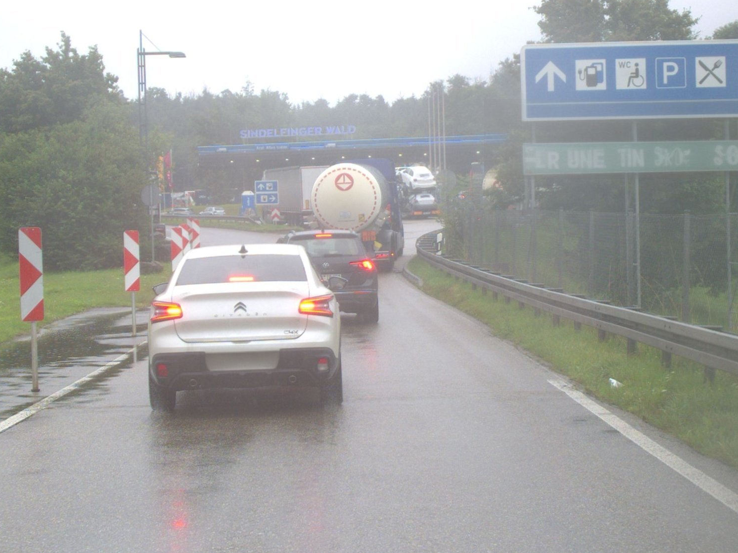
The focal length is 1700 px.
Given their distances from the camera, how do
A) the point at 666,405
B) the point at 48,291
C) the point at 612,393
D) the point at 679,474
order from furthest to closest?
the point at 48,291 > the point at 612,393 > the point at 666,405 > the point at 679,474

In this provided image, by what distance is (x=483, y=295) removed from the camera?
114 feet

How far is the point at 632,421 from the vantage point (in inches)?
556

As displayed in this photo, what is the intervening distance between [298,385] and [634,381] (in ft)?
14.3

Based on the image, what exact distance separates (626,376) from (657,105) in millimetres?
16962

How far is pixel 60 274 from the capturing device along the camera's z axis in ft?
59.4

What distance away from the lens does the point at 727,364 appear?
1402cm

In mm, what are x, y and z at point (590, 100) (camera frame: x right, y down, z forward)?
(4401, -3484, 33927)

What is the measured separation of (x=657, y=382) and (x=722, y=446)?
13.9ft

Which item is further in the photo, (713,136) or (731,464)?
(713,136)

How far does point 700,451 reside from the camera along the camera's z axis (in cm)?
1223

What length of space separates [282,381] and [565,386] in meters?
3.84

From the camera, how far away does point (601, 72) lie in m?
33.9

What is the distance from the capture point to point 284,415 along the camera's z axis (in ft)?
47.5

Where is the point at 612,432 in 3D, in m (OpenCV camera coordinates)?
(1.89, 1.20, 13.27)

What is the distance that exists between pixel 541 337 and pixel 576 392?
741cm

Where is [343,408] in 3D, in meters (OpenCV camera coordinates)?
(-0.21, 1.12, 14.60)

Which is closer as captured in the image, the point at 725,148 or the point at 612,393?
the point at 612,393

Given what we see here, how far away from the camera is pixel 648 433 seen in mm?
13277

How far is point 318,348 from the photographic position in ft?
47.4

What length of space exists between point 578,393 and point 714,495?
639cm

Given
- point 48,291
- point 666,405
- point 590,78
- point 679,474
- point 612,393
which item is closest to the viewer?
point 679,474

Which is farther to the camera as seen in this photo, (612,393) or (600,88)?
(600,88)
